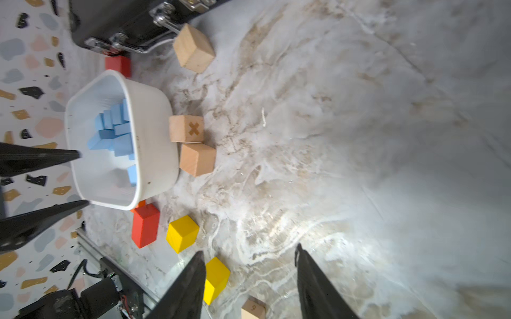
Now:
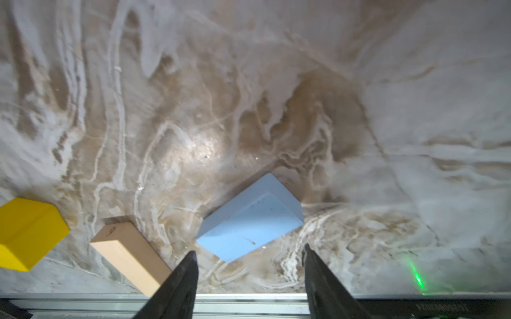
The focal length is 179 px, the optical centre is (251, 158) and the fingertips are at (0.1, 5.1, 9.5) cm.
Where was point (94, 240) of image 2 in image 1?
[242, 307]
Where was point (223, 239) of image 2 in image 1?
out of view
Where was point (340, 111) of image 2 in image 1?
out of view
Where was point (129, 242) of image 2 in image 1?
out of view
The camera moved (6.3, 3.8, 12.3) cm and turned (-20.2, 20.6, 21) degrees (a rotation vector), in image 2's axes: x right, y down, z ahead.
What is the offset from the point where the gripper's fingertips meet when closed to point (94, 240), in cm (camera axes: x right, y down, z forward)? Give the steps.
Same point in image 1: (242, 307)
Lens distortion: small
Without the rotation = (242, 307) rotated by (20.2, -20.6, -21) degrees = (220, 230)
Disparity in x = 220 − 94 = 126 px
Pixels from centre = 220 − 251 = -31 px
Depth = (focal length × move right − pixels from centre × move ahead) ÷ disparity = (179 × 6.3 − (-31) × 12.3) ÷ 126 = (1127.7 − (-381.3)) ÷ 126 = 1509 ÷ 126 = 12.0 cm
Right of the camera ≈ -10.6 cm
Down from the camera ≈ 5.1 cm
From the fingertips = (right, down, depth) − fingertips = (-10.6, 5.1, 12.0) − (0.1, 5.1, 9.5) = (-10.7, 0.0, 2.5) cm
Is that point where the fingertips would close? no
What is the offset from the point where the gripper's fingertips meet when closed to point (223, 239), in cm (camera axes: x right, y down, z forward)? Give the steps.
Same point in image 1: out of view, so can't triangulate
Estimated depth ≈ 10.4 cm
Right of the camera ≈ -1.6 cm
Down from the camera ≈ 4.4 cm
From the fingertips = (right, down, depth) − fingertips = (-1.6, 4.4, 10.4) − (0.1, 5.1, 9.5) = (-1.7, -0.7, 0.9) cm
Is that point where the fingertips would close? maybe
